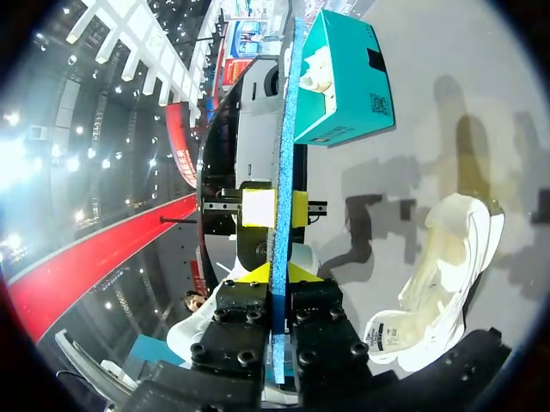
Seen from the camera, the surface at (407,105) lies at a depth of 9.7 inches.
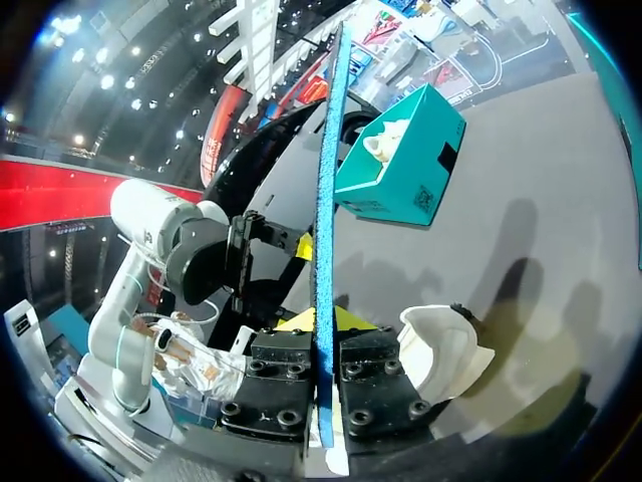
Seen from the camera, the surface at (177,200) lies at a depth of 9.3 inches.
